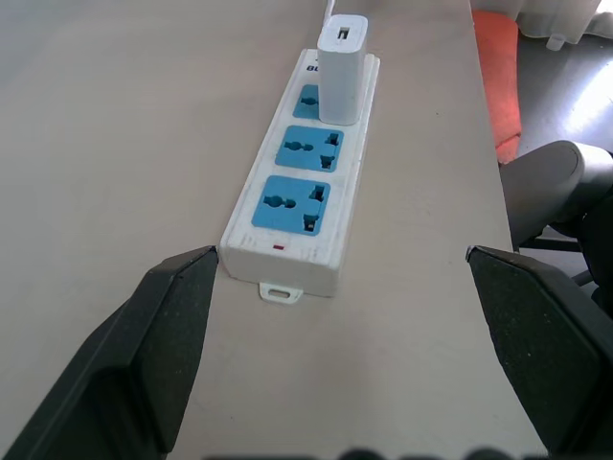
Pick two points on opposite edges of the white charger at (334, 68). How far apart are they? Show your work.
Physical size ≈ 2.4 cm
Edge pixels: (318, 68), (363, 70)
Apparent size = √((363 − 318)² + (70 − 68)²) = 45 px
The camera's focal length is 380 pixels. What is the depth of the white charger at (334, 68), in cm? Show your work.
Depth = focal length × physical size / apparent size = 380 × 2.4 / 45 = 20.3 cm
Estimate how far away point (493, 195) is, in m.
0.23
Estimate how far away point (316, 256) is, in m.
0.17
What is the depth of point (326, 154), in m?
0.21
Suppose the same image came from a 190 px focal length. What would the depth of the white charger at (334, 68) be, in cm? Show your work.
Depth = focal length × physical size / apparent size = 190 × 2.4 / 45 = 10.1 cm
